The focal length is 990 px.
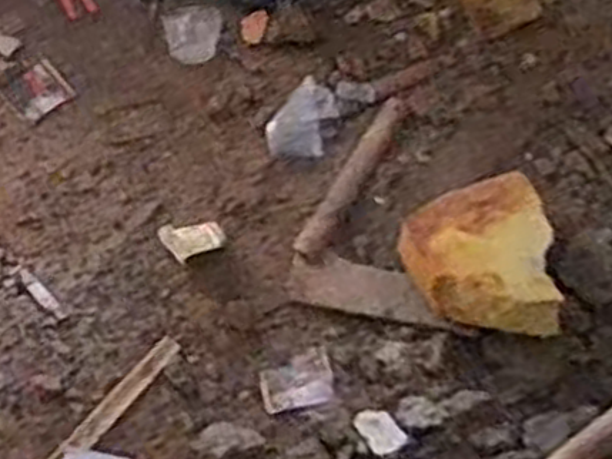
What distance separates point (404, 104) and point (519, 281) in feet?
1.161

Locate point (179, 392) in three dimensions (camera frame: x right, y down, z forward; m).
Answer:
(-0.193, 0.244, 1.517)

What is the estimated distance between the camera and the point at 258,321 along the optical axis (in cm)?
159.0

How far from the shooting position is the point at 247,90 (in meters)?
1.763

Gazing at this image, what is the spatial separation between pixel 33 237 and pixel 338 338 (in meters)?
0.498

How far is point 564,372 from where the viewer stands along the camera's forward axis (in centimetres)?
162.5

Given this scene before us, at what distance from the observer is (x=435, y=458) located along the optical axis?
155.9cm

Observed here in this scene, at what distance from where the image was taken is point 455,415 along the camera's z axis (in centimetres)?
158.0

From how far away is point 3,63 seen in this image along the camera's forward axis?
1.689m

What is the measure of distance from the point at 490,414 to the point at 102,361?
0.565 m

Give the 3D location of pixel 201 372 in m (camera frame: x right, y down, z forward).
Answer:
(-0.161, 0.216, 1.539)

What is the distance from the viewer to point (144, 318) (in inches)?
61.11

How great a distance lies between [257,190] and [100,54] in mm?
380

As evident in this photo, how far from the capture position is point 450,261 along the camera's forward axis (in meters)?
1.626

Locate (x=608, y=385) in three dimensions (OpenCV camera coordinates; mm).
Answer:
(412, 215, 1628)

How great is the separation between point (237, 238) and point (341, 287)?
17.5 centimetres

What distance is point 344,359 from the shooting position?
5.197 feet
